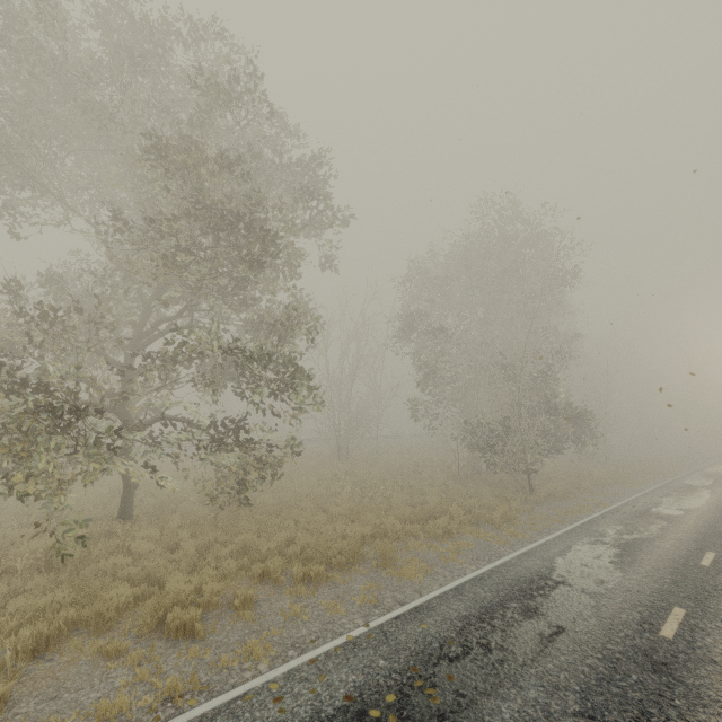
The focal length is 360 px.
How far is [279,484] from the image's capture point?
17.2 meters

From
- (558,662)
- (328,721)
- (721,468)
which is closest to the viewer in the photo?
(328,721)

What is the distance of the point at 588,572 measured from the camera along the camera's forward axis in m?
8.99

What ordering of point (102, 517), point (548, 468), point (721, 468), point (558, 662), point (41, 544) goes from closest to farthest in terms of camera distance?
1. point (558, 662)
2. point (41, 544)
3. point (102, 517)
4. point (548, 468)
5. point (721, 468)

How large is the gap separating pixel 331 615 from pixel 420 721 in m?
3.05

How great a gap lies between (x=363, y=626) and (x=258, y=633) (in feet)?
6.26

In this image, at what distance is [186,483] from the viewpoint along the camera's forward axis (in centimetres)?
1734

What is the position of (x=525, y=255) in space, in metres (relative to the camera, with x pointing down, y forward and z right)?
(-6.34, 21.69, 9.86)

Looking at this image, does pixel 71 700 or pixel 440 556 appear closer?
pixel 71 700

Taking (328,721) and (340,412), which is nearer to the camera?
(328,721)

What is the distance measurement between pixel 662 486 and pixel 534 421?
10.0 m

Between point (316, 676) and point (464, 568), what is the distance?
5526 mm

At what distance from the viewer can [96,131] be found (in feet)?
33.0

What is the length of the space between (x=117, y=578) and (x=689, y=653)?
11.4 meters

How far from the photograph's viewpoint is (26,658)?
220 inches

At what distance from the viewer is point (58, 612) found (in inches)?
273

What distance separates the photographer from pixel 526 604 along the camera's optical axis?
741 centimetres

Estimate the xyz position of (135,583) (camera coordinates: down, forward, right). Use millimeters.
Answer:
(5304, 8594, -5358)

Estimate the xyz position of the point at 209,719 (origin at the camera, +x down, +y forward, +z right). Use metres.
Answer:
(4.49, 4.53, -1.90)

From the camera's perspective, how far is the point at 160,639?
631cm

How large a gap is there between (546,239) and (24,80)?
2215 centimetres

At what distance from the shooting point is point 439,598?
7660mm

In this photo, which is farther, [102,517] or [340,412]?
[340,412]
